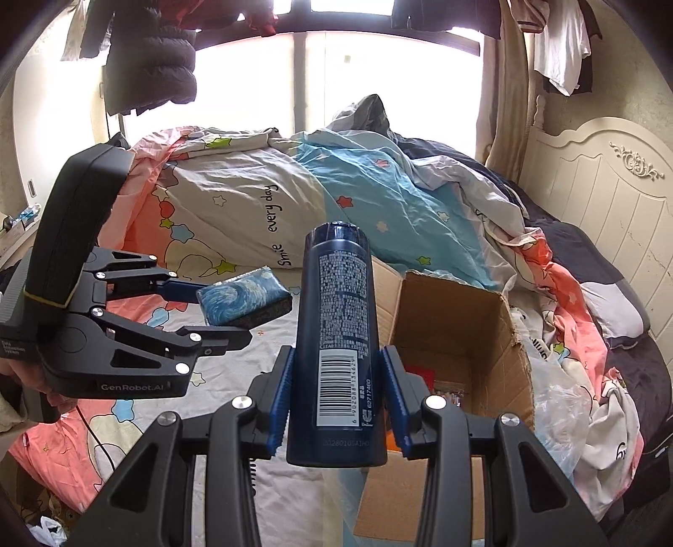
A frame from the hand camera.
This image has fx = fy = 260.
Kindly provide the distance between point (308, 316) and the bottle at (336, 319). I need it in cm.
Around 1.5 cm.
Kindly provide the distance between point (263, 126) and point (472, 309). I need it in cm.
Around 130.3 cm.
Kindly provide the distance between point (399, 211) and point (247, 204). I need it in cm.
Around 33.9 cm.
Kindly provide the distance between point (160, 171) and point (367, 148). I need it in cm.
Around 54.1 cm.
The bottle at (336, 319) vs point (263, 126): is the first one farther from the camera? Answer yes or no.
No.
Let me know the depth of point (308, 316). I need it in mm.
Around 118 mm.
